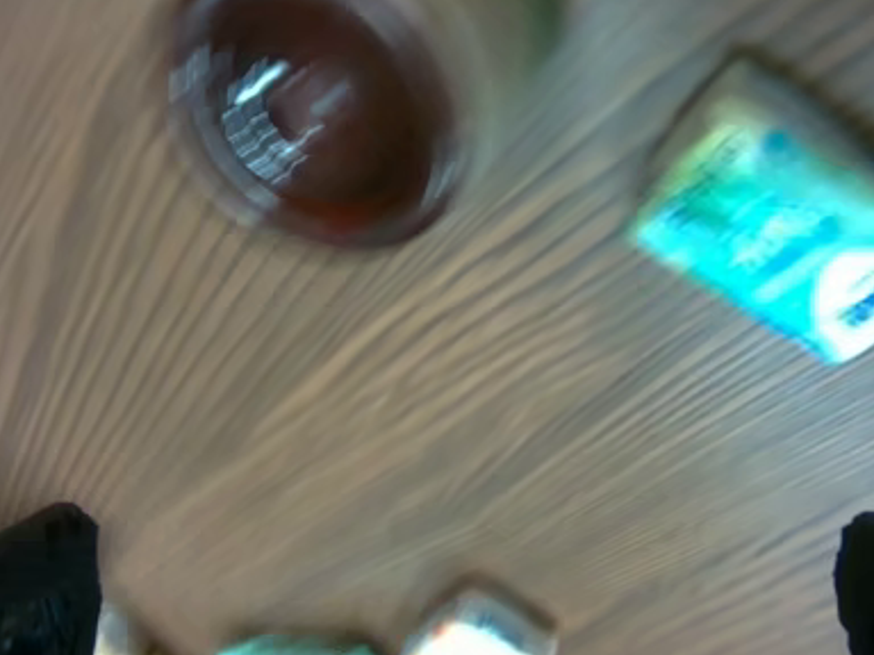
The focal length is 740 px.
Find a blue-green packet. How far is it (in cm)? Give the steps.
Location: (777, 219)
Edges: (733, 302), (860, 153)
Apparent span = √((860 - 733)² + (302 - 153)²) = 196 px
True span ≈ 4.9 cm
Distance = focal length · true span / apparent span = 740 · 4.9 / 196 = 18.5 cm
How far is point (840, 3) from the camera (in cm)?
18.1
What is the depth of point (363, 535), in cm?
34.3
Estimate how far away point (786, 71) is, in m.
0.19
